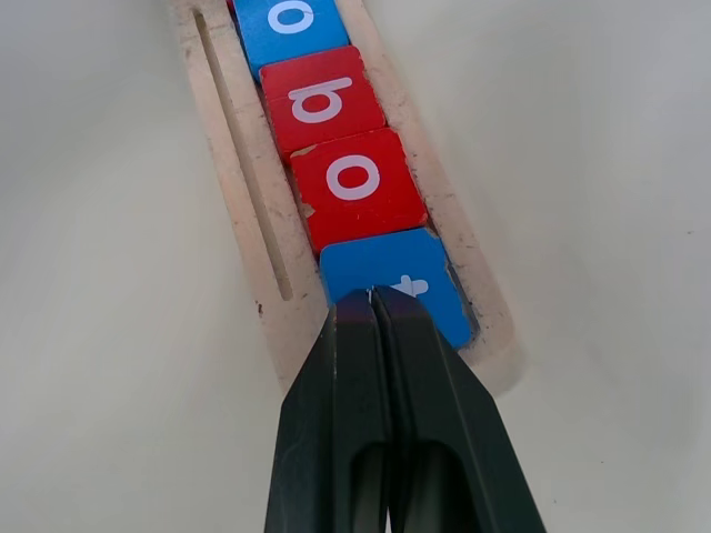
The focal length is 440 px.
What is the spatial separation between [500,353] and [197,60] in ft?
0.444

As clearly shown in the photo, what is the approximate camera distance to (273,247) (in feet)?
0.398

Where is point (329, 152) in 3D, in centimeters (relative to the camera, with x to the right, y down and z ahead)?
(-0.6, -3.3, 13.0)

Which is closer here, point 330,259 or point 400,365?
point 400,365

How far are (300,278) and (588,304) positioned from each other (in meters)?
0.086

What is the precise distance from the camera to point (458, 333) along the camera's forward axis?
10.7 centimetres

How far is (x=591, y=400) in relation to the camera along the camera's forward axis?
0.122 meters

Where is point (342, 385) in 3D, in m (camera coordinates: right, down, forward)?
(-0.001, 0.017, 0.063)

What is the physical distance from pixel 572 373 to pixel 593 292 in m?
0.026

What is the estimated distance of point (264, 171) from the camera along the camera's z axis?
0.432 feet

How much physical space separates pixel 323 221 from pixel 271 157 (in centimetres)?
3.2

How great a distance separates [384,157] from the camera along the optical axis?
12.8cm

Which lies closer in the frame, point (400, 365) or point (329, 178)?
point (400, 365)

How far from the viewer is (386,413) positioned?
61 mm

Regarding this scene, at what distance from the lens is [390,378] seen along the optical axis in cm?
6.6

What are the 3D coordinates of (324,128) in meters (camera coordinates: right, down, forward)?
(-0.007, -0.042, 0.133)

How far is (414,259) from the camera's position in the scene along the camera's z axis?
10.9 cm

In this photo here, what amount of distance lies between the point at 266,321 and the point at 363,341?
47 millimetres

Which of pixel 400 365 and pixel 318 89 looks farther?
pixel 318 89

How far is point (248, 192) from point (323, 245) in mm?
33

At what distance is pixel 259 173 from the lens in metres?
0.132
